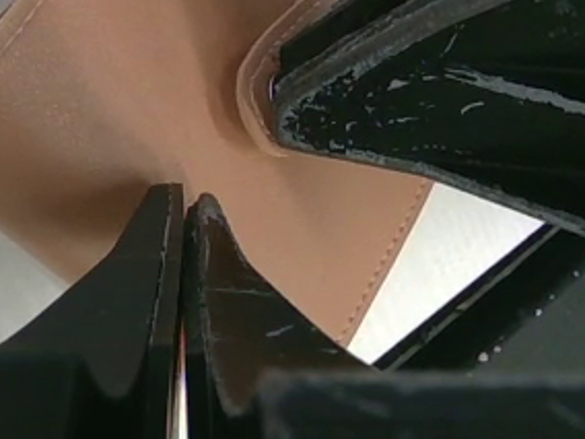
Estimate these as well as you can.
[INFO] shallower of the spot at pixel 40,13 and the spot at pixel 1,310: spot at pixel 40,13
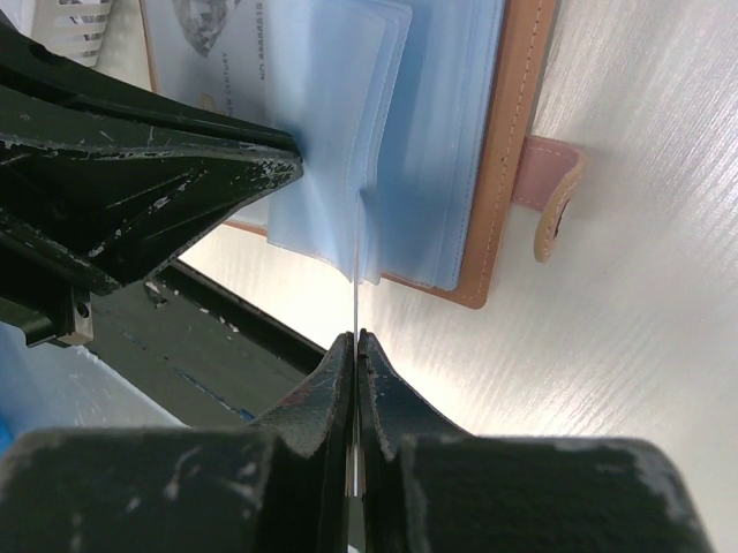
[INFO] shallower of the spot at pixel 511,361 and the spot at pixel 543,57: spot at pixel 543,57
